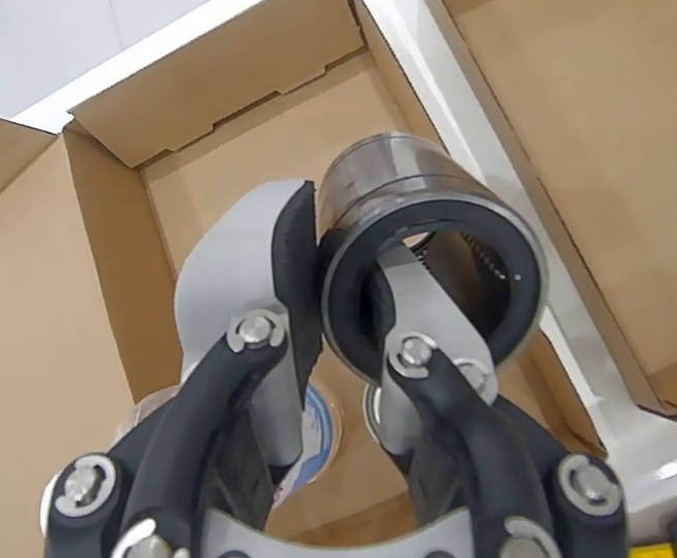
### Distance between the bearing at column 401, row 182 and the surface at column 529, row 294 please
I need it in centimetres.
4 centimeters

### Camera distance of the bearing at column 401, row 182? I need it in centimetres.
12 centimeters

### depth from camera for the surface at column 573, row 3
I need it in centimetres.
31 centimeters

